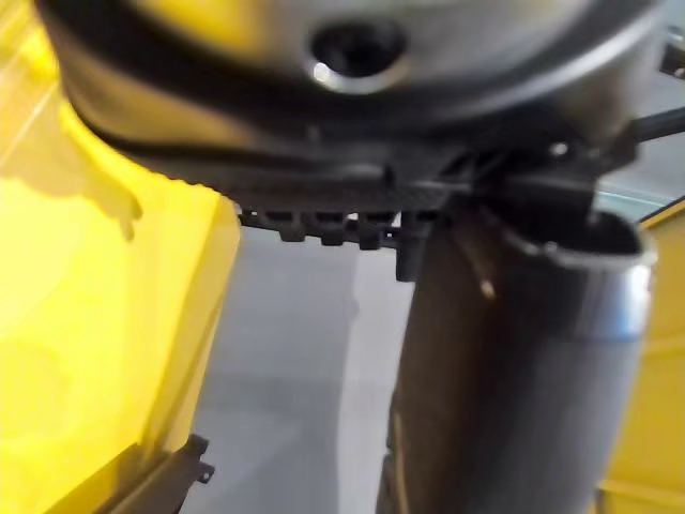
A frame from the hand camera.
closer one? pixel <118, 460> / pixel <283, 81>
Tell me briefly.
Of pixel <283, 81> and pixel <118, 460>, the one nearer the lens is pixel <283, 81>.

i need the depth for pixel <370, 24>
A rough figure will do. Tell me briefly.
The distance from the camera to pixel <370, 24> is 0.04 metres.

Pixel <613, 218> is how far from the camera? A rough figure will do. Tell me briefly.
Pixel <613, 218> appears at a camera distance of 0.05 metres.

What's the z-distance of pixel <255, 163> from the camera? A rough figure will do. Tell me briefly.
The depth of pixel <255, 163> is 0.05 metres.

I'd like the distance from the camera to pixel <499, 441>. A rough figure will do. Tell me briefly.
Pixel <499, 441> sits 0.05 metres from the camera.

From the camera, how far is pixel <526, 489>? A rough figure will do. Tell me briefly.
Looking through the camera, pixel <526, 489> is about 0.05 metres away.

